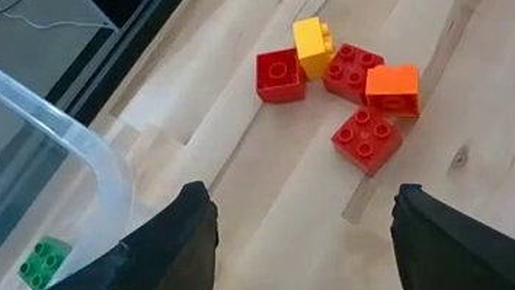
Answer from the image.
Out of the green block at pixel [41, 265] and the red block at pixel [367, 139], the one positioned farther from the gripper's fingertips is the green block.
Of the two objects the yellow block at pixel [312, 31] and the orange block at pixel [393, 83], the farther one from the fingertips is the yellow block.
